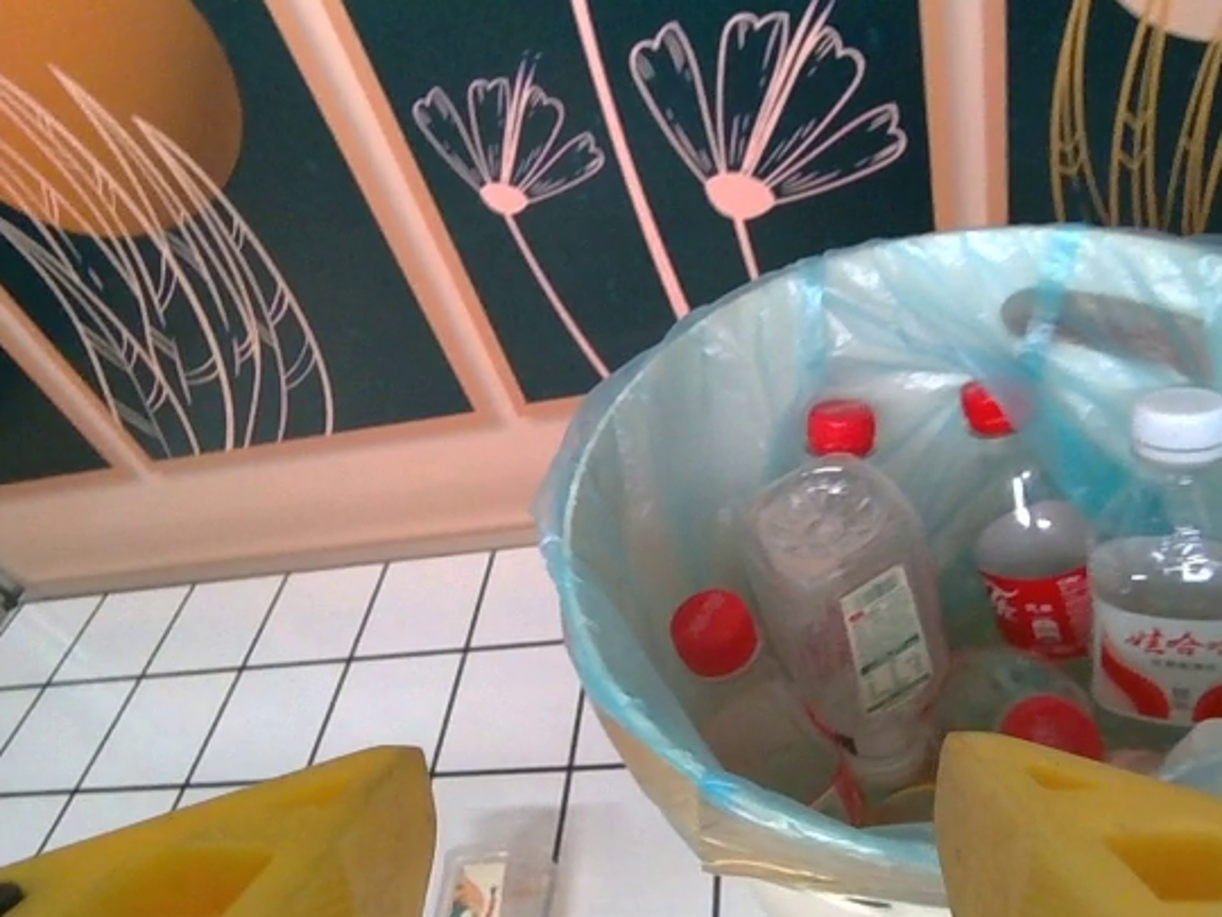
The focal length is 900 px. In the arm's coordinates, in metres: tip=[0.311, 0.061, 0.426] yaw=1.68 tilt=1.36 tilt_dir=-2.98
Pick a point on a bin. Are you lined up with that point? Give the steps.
Bin: pixel (1091, 318)
Spot straight below the gripper: below the picture
Offset right in the picture ≈ 0.143 m
Offset up in the picture ≈ 0.263 m
Picture right, in the arm's axes = (cos(yaw), sin(yaw)) = (cos(1.68), sin(1.68)) = (-0.109, 0.994)
Picture up, in the arm's axes = (-sin(yaw), cos(yaw)) = (-0.994, -0.109)
Move = offset right × picture right + offset up × picture up = 0.143 × (-0.109, 0.994) + 0.263 × (-0.994, -0.109) = (-0.277, 0.113) m
Target = tip + move = (0.311, 0.061) + (-0.277, 0.113) = (0.034, 0.174) m
Distance to move = √((-0.277)² + 0.113²) = 0.299 m
Lined up (within 0.02 m)? 0.299 ≥ 0.02, so no
